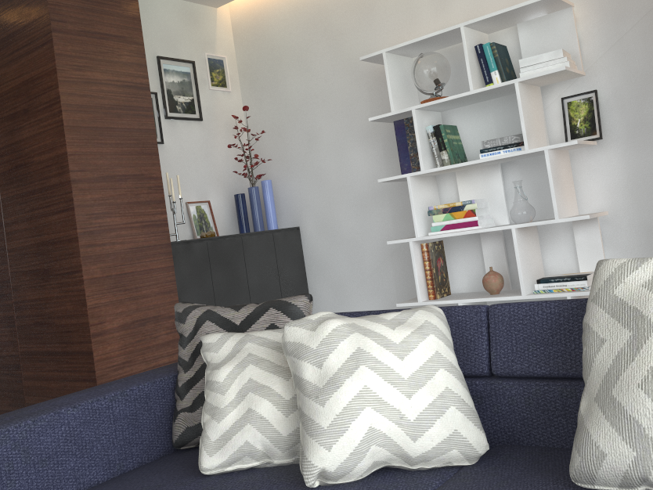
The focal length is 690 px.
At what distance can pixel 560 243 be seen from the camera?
144 inches

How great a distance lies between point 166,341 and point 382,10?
2.33 m

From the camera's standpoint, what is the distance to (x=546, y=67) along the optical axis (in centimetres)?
334

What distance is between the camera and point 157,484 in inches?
62.5

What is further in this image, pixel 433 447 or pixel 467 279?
pixel 467 279

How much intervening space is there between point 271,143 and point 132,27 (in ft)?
4.51

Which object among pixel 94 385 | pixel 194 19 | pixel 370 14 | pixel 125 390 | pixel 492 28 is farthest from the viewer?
pixel 194 19

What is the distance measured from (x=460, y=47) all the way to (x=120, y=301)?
91.2 inches

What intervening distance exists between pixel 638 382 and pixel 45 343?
10.4 ft

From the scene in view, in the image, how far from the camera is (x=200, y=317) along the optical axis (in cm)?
198

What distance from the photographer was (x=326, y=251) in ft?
15.2

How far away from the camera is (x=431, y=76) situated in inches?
145

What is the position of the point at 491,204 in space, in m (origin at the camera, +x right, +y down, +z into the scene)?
(0.92, -0.23, 3.83)

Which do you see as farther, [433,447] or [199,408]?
[199,408]

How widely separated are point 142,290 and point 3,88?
1.33 m

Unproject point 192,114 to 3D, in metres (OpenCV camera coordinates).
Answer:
(-0.90, -0.87, 4.59)

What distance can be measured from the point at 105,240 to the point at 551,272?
2327 millimetres

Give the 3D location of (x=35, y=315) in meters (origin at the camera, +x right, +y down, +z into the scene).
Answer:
(-1.53, 0.37, 3.68)

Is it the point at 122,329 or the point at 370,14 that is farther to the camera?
the point at 370,14

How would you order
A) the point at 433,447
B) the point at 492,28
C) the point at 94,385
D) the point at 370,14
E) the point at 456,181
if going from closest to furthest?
1. the point at 433,447
2. the point at 94,385
3. the point at 492,28
4. the point at 456,181
5. the point at 370,14

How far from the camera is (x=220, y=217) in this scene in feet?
15.4

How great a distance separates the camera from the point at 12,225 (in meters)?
3.75

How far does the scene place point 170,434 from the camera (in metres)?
1.94
